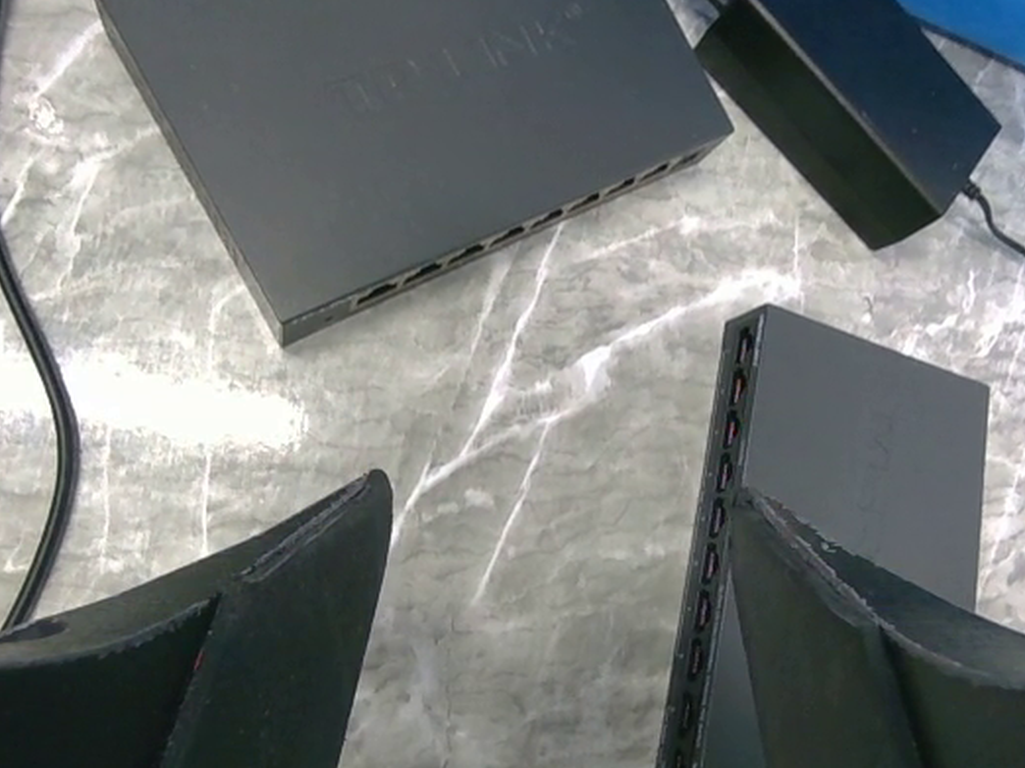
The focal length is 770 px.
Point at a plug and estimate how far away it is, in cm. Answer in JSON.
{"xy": [815, 50], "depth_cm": 25.9}
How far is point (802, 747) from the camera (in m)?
0.101
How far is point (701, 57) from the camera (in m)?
0.281
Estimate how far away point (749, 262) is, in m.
0.279
